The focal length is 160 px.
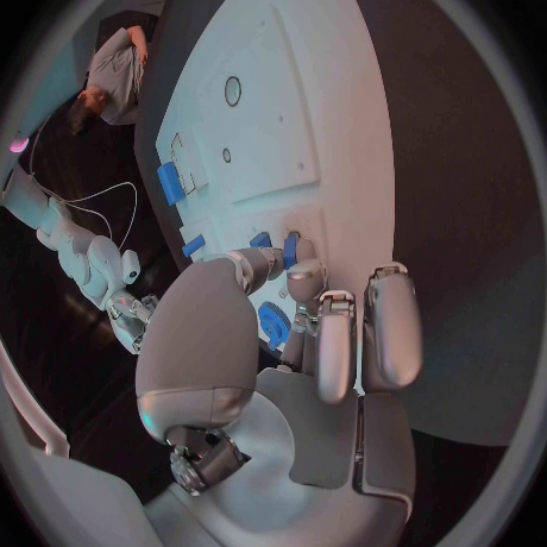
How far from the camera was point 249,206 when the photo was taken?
6.54 inches

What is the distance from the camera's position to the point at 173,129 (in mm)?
190

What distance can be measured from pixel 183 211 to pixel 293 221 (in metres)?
0.27

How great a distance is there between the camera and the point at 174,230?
16.47 inches

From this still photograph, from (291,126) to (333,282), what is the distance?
107 mm

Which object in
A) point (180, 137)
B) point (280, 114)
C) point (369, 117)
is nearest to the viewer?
point (369, 117)

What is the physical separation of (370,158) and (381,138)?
12mm

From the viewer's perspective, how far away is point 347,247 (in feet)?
0.38

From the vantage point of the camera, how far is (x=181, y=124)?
0.563ft

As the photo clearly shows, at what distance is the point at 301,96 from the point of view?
0.263ft

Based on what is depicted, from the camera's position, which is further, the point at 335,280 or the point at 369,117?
the point at 335,280

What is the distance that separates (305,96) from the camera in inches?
3.17

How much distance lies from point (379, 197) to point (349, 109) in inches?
1.85

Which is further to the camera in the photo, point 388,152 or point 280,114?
point 280,114

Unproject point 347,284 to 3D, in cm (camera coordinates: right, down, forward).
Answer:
(6.4, 0.8, 13.2)

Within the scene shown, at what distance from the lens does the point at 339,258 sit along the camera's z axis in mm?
127

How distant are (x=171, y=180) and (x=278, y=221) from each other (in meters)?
0.22

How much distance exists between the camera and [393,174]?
7.4 centimetres

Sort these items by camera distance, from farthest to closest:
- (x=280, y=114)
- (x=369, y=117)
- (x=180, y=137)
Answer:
(x=180, y=137), (x=280, y=114), (x=369, y=117)

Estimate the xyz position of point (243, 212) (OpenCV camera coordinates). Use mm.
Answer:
(-34, -55, 177)

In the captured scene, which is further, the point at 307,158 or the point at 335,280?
the point at 335,280

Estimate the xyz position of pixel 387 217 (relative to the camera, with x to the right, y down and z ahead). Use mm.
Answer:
(73, -29, 87)

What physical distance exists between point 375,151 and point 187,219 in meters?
0.33
